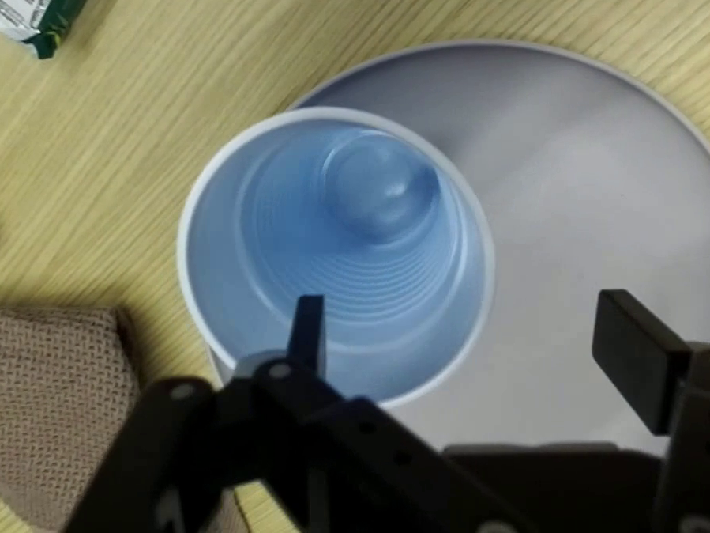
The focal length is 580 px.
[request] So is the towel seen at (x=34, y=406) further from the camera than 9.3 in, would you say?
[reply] Yes
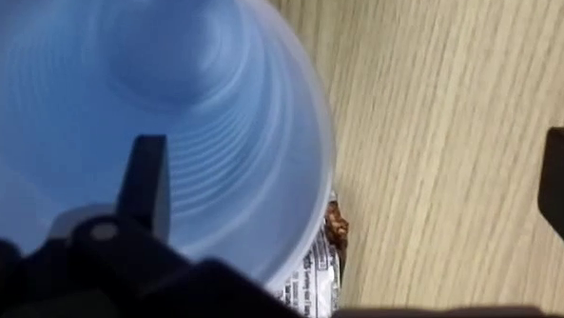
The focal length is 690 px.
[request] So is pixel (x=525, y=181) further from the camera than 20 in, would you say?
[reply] No
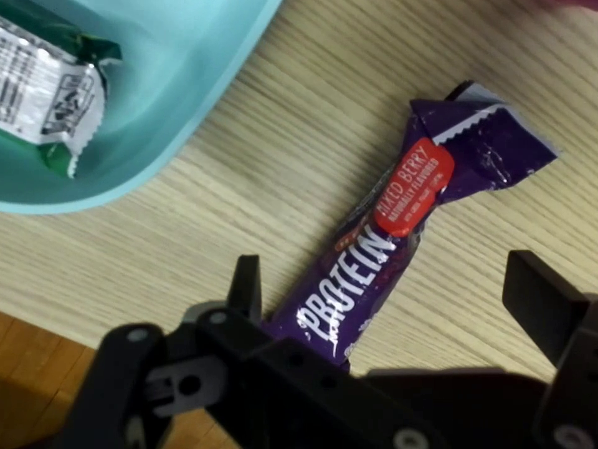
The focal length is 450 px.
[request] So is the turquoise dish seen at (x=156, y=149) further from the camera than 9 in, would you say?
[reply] No
